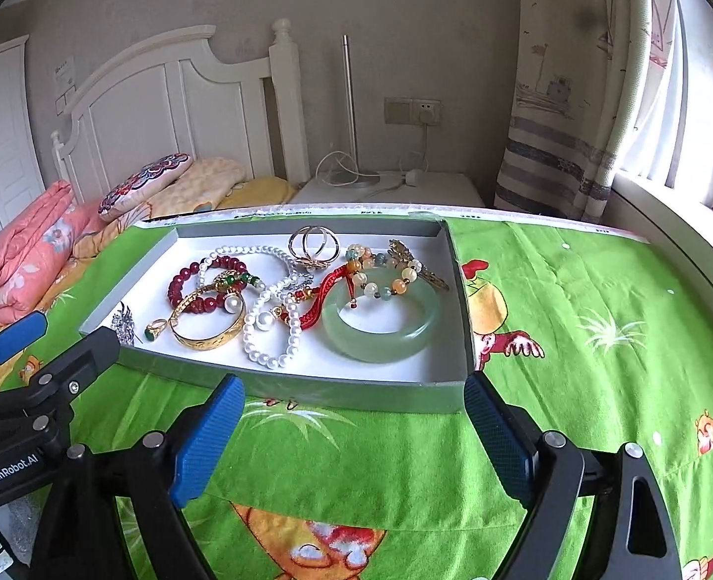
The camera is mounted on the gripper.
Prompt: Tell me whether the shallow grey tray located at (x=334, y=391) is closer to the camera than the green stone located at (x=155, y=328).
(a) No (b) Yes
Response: b

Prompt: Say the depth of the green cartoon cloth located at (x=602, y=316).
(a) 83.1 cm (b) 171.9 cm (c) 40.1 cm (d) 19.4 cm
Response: d

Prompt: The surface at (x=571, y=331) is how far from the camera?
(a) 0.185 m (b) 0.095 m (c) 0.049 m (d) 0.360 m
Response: a

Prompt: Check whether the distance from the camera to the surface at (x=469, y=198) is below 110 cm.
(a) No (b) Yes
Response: b

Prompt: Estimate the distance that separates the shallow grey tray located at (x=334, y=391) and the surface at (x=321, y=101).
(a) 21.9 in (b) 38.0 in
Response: b

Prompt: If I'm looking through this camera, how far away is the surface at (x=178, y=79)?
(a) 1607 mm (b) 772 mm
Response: b

